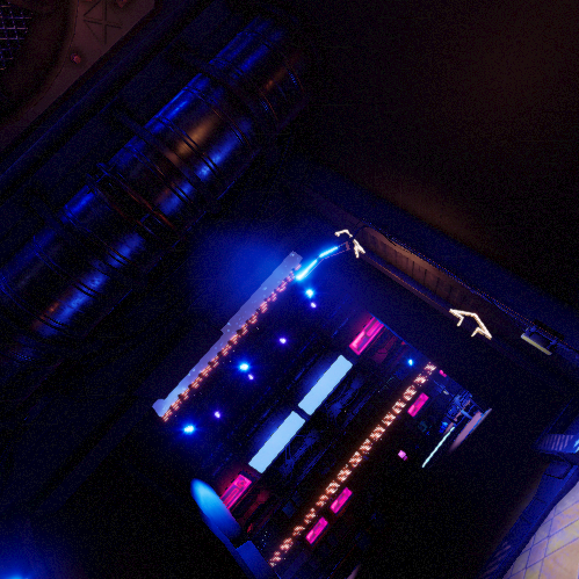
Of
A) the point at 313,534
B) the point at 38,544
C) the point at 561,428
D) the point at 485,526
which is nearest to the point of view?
the point at 561,428

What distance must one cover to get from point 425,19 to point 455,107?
4.16ft

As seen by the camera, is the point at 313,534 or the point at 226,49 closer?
the point at 226,49

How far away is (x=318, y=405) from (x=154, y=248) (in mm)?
22018

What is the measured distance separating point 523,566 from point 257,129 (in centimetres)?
861

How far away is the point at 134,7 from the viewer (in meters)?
4.76

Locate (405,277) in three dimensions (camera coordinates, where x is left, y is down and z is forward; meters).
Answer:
(-3.21, -0.34, 10.35)

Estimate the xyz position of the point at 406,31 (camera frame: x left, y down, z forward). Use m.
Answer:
(-1.53, -3.38, 4.74)

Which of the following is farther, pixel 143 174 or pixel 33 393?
pixel 33 393

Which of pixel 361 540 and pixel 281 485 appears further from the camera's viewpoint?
pixel 281 485

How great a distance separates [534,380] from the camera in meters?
12.3

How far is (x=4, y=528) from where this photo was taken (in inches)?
426

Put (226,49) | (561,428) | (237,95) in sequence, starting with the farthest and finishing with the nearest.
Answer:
(561,428) > (226,49) > (237,95)

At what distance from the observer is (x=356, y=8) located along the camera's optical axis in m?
4.98

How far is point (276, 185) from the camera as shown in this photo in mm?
7334

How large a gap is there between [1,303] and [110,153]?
3097 mm

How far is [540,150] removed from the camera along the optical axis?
4.81 m

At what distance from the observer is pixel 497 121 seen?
4899mm

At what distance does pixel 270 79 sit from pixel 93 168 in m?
3.55

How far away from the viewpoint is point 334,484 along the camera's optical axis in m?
36.4

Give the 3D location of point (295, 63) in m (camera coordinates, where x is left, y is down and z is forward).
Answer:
(-0.10, -3.90, 6.23)

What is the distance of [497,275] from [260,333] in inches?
1490

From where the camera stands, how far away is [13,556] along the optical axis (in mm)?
10566
